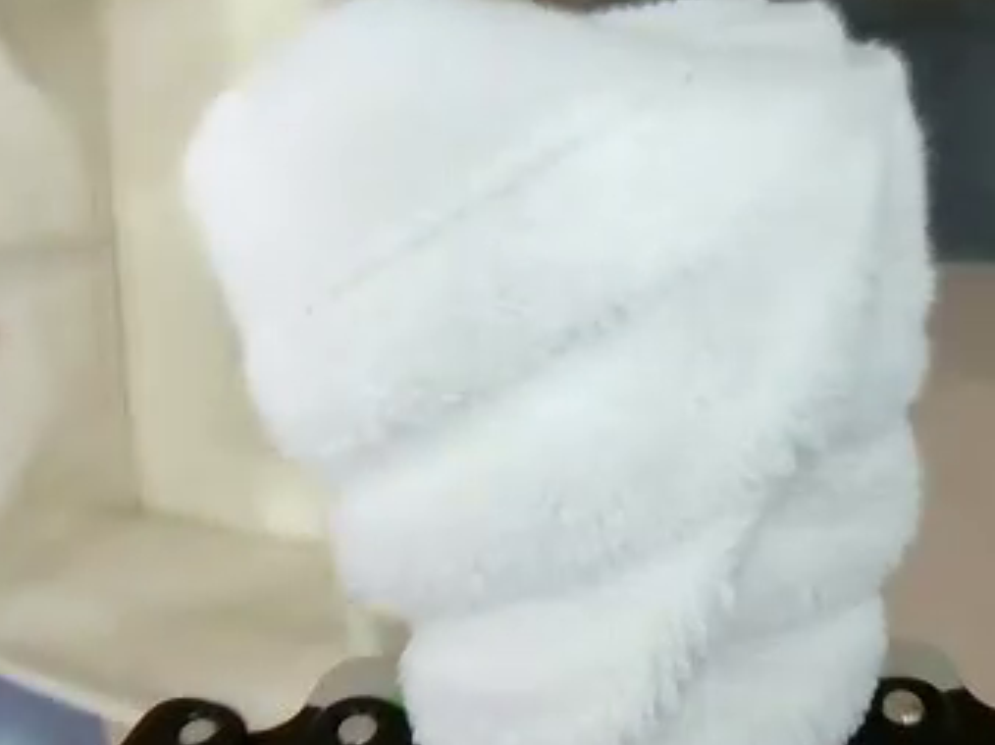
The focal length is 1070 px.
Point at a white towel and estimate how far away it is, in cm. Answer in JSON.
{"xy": [575, 281], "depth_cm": 8.9}
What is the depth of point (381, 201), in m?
0.090
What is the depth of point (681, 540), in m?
0.094
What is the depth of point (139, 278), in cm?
45.3
